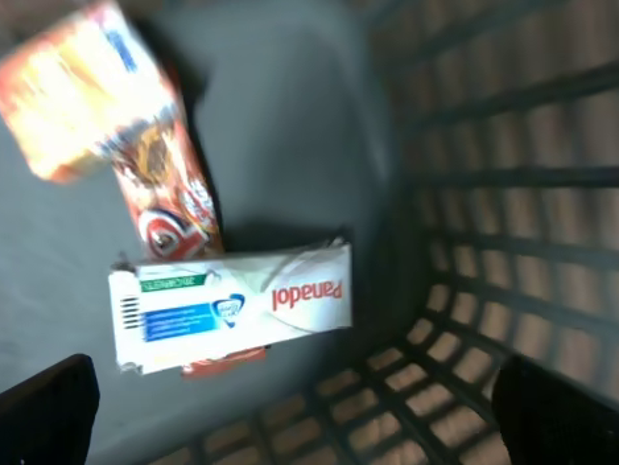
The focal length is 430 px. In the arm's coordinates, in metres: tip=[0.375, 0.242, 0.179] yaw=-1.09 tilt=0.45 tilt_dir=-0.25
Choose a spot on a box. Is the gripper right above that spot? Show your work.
Box: pixel (202, 308)
Where the gripper would land: (214, 265)
Offset right in the image ~ -0.007 m
Offset up in the image ~ -0.019 m
Image right, in the arm's axes = (cos(yaw), sin(yaw)) = (cos(-1.09), sin(-1.09)) = (0.462, -0.887)
Image up, in the arm's axes = (-sin(yaw), cos(yaw)) = (0.887, 0.462)
Move = offset right * image right + offset up * image up = -0.007 * (0.462, -0.887) + (-0.019) * (0.887, 0.462) = (-0.020, -0.003) m
New position = tip + move = (0.375, 0.242) + (-0.020, -0.003) = (0.355, 0.239) m
Distance to move = sqrt((-0.020)**2 + (-0.003)**2) = 0.02022 m
Lined up (within 0.02 m)? 0.02022 >= 0.02, so no
